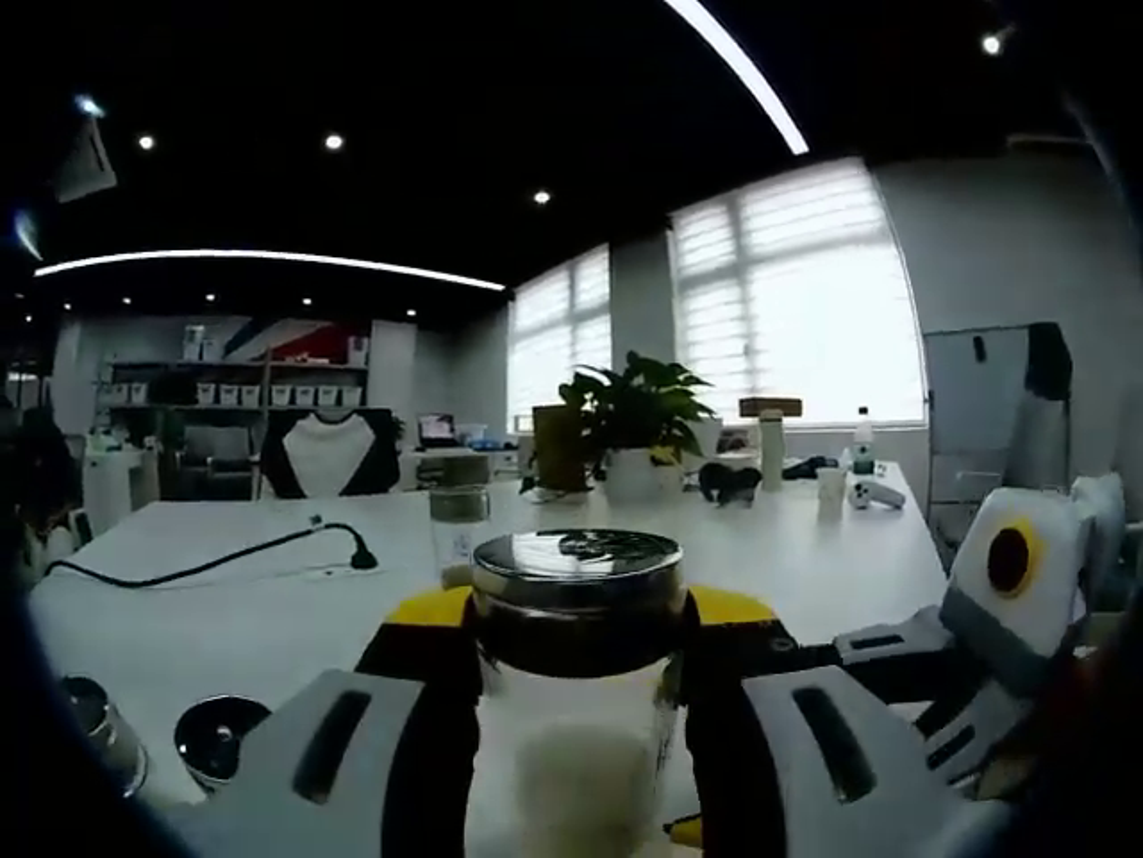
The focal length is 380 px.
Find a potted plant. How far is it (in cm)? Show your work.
Position in the image: (640, 410)
Endpoints: (585, 444), (696, 401)
Size in pixels = sqrt((696 - 585)^2 + (444 - 401)^2) = 119 px
Actual size ≈ 29.0 cm
Depth = focal length * actual size / size in pixels = 380 * 29.0 / 119 = 92.6 cm
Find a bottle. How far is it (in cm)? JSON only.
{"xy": [863, 437], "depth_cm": 81.4}
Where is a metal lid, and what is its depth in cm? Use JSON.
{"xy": [549, 571], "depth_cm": 7.9}
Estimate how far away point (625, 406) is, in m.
0.896
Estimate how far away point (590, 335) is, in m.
3.379
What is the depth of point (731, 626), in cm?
7.5
